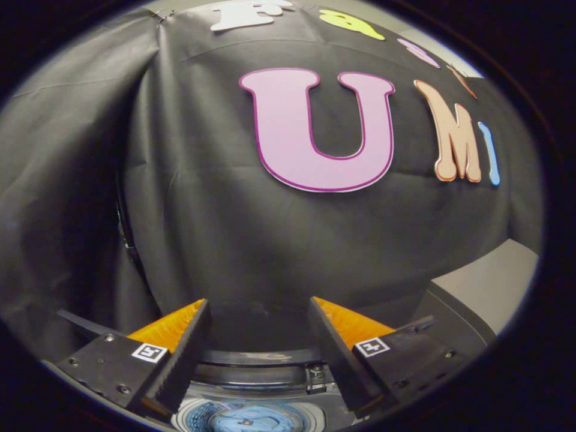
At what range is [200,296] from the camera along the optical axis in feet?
1.27

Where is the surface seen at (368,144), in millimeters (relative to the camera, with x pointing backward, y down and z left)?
(-337, -157, -159)

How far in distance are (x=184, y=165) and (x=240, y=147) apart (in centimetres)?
11.7

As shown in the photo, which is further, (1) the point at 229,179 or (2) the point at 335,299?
(2) the point at 335,299

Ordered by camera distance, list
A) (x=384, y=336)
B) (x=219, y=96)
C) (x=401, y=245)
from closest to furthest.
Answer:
(x=384, y=336)
(x=219, y=96)
(x=401, y=245)

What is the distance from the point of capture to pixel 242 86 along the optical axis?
299 mm

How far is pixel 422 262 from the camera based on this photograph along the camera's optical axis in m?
0.41

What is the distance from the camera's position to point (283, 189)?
0.36 m

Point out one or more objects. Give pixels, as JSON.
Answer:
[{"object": "washing machine", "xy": [263, 375]}, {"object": "grey raised panel", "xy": [485, 288]}]

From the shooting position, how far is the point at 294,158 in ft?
1.14

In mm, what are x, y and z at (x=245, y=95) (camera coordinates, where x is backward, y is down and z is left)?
(-309, -273, 73)

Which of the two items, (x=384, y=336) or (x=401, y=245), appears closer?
(x=384, y=336)

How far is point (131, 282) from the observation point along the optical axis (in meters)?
0.31

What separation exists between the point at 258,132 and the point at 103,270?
443mm

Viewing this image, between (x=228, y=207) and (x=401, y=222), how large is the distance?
36.8 centimetres

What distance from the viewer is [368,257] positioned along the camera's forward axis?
40.4cm

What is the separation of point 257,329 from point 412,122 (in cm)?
67.4

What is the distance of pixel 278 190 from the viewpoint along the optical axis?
0.36 metres
